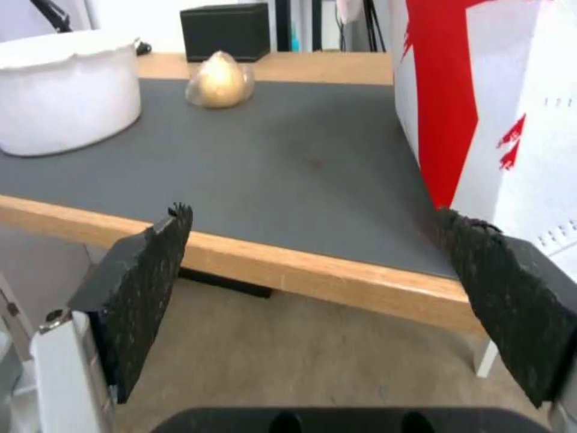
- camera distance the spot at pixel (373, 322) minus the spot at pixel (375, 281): 93 centimeters
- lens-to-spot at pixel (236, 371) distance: 105 centimeters
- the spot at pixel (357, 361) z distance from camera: 104 centimeters
